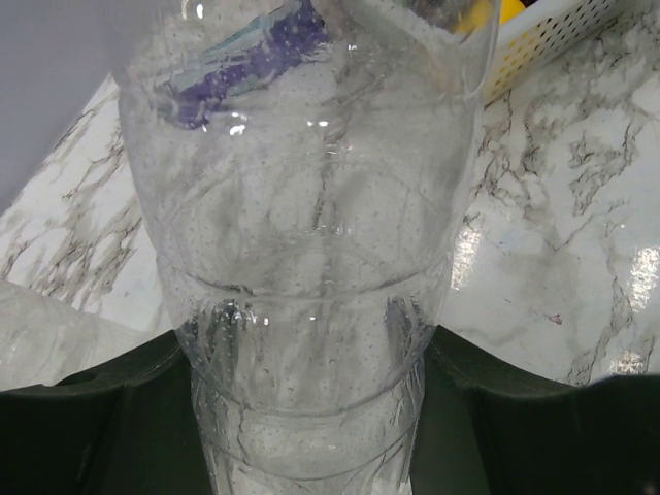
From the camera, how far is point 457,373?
3.11 inches

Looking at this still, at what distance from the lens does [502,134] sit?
0.334 meters

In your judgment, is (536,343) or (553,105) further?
(553,105)

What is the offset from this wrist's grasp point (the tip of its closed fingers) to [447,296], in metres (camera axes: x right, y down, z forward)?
(0.089, 0.013, 0.144)

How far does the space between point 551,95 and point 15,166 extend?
0.597 meters

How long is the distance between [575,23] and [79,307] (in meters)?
0.495

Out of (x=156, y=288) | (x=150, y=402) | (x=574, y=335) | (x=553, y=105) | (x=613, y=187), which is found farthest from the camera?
(x=156, y=288)

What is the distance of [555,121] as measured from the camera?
325 millimetres

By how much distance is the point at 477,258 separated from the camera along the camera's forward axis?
29.7 centimetres

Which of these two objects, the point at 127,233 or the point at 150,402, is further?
the point at 127,233

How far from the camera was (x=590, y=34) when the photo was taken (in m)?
0.351

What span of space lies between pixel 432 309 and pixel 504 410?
0.809 feet

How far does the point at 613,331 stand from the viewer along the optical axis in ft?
0.829

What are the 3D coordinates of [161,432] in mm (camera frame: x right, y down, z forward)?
(-34, 35, 79)

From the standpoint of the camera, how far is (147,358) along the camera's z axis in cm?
9.1

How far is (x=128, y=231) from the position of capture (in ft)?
1.357

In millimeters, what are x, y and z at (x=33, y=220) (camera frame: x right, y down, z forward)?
(-350, -38, 467)

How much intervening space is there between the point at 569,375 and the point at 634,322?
54 mm

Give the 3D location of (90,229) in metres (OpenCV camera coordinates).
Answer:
(-0.262, -0.025, 0.432)

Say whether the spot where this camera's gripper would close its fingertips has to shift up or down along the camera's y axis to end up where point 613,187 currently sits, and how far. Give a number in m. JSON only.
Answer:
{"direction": "up", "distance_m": 0.066}

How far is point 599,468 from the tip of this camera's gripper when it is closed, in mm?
117

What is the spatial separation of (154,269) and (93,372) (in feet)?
1.069

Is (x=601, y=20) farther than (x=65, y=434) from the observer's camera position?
Yes

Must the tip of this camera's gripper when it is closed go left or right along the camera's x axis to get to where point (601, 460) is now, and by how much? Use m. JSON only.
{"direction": "right", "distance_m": 0.031}

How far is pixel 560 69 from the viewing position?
344 millimetres

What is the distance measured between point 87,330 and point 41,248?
26.4 cm

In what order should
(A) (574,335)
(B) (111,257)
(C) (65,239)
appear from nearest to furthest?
(A) (574,335) < (B) (111,257) < (C) (65,239)
